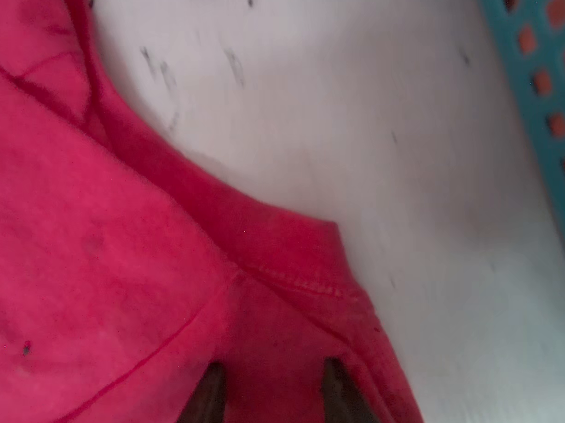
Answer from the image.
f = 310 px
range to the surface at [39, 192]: 3.8 in
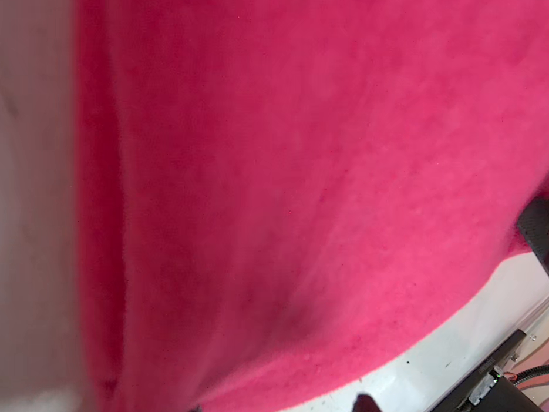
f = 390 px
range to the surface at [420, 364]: 9.7 in
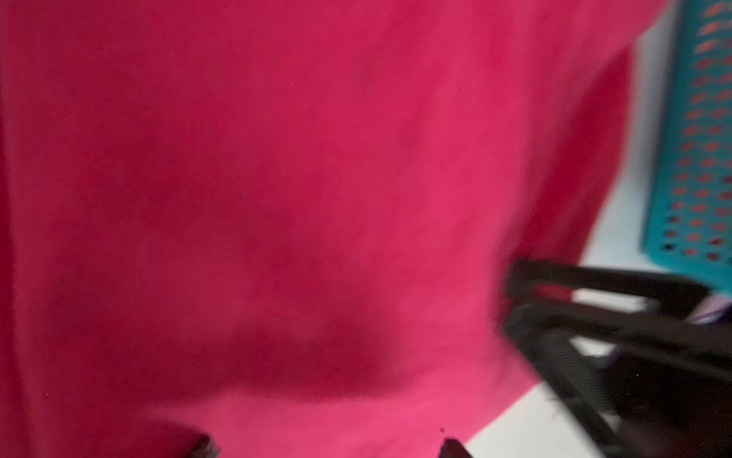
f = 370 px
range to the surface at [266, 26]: 3.1 in
